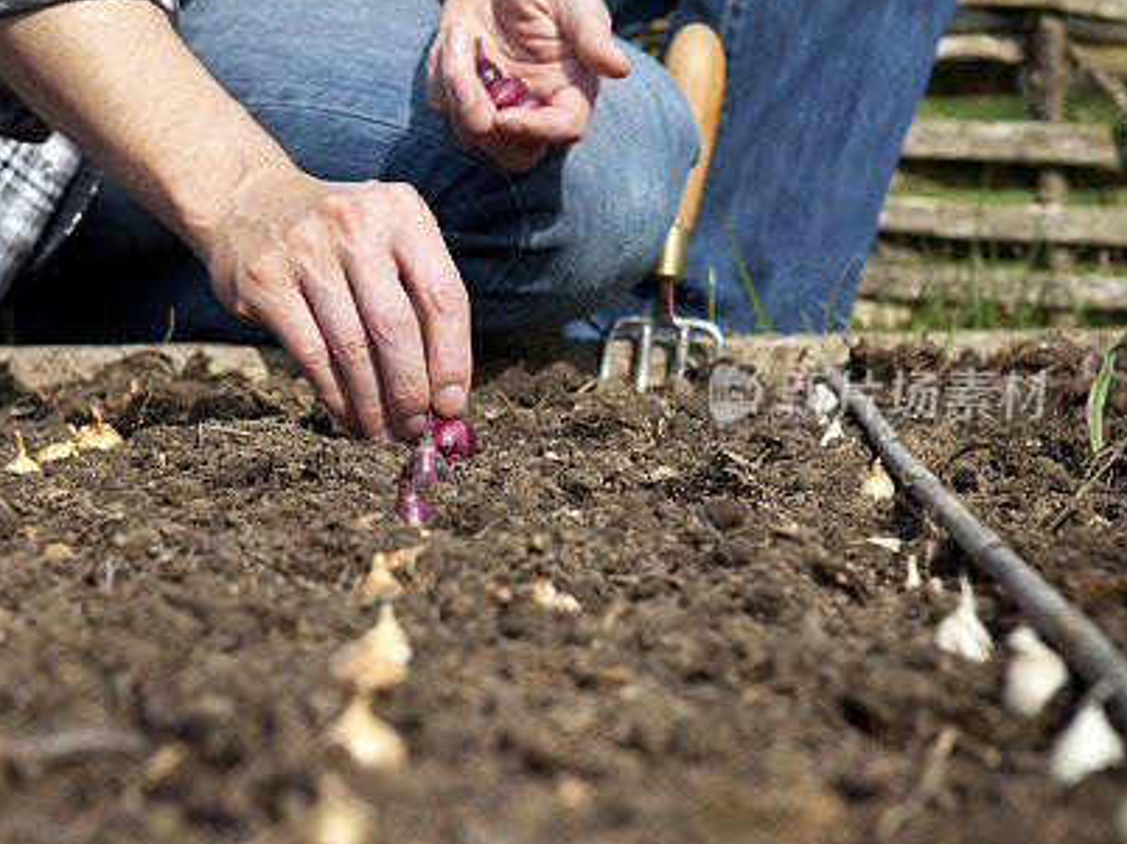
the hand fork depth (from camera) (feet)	4.0
